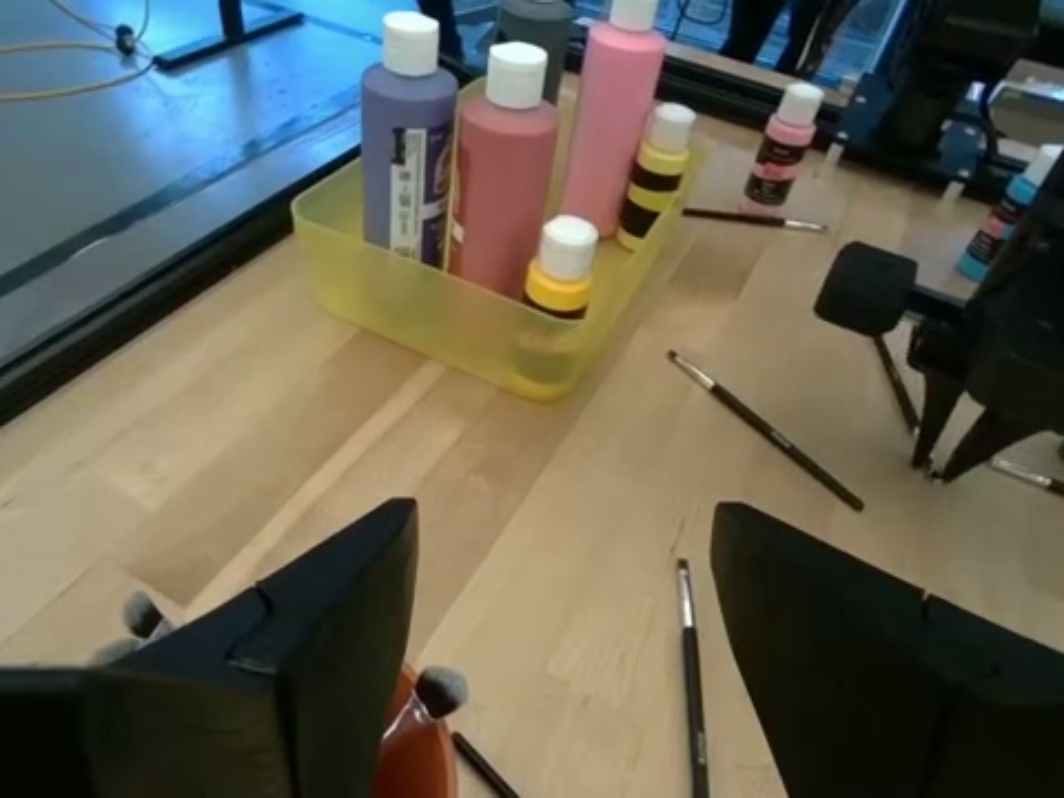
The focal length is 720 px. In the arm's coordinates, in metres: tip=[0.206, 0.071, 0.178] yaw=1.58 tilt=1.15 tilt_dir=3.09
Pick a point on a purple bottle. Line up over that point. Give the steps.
Purple bottle: at (408, 87)
Spot straight below the gripper: below the picture
Gap right in the picture ≈ -0.047 m
Gap up in the picture ≈ 0.296 m
Picture right, in the arm's axes = (cos(yaw), sin(yaw)) = (cos(1.58), sin(1.58)) = (-0.009, 1.000)
Picture up, in the arm's axes = (-sin(yaw), cos(yaw)) = (-1.000, -0.009)
Move = gap right · picture right + gap up · picture up = -0.047 · (-0.009, 1.000) + 0.296 · (-1.000, -0.009) = (-0.296, -0.050) m
Target = tip + move = (0.206, 0.071) + (-0.296, -0.050) = (-0.090, 0.021) m
Length of the move = √((-0.296)² + (-0.050)²) = 0.300 m
Lined up before moving (within 0.02 m)? 0.300 ≥ 0.02, so no
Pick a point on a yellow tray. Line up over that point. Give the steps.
Yellow tray: at (526, 351)
Spot straight below the gripper: below the picture
Gap right in the picture ≈ 0.025 m
Gap up in the picture ≈ 0.226 m
Picture right, in the arm's axes = (cos(yaw), sin(yaw)) = (cos(1.58), sin(1.58)) = (-0.009, 1.000)
Picture up, in the arm's axes = (-sin(yaw), cos(yaw)) = (-1.000, -0.009)
Move = gap right · picture right + gap up · picture up = 0.025 · (-0.009, 1.000) + 0.226 · (-1.000, -0.009) = (-0.226, 0.023) m
Target = tip + move = (0.206, 0.071) + (-0.226, 0.023) = (-0.020, 0.094) m
Length of the move = √((-0.226)² + 0.023²) = 0.227 m
Lined up before moving (within 0.02 m)? 0.227 ≥ 0.02, so no
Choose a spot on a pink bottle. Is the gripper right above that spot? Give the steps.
Pink bottle: at (626, 52)
Spot straight below the gripper: below the picture
Gap right in the picture ≈ 0.076 m
Gap up in the picture ≈ 0.400 m
Picture right, in the arm's axes = (cos(yaw), sin(yaw)) = (cos(1.58), sin(1.58)) = (-0.009, 1.000)
Picture up, in the arm's axes = (-sin(yaw), cos(yaw)) = (-1.000, -0.009)
Move = gap right · picture right + gap up · picture up = 0.076 · (-0.009, 1.000) + 0.400 · (-1.000, -0.009) = (-0.401, 0.072) m
Target = tip + move = (0.206, 0.071) + (-0.401, 0.072) = (-0.195, 0.143) m
Length of the move = √((-0.401)² + 0.072²) = 0.407 m
Lined up (within 0.02 m)? 0.407 ≥ 0.02, so no
